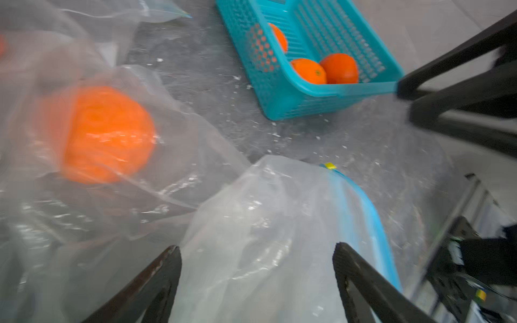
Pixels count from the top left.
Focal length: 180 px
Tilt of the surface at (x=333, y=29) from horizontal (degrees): 77 degrees
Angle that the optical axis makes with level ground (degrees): 57 degrees
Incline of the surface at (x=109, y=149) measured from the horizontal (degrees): 57 degrees
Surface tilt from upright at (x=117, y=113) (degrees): 68 degrees
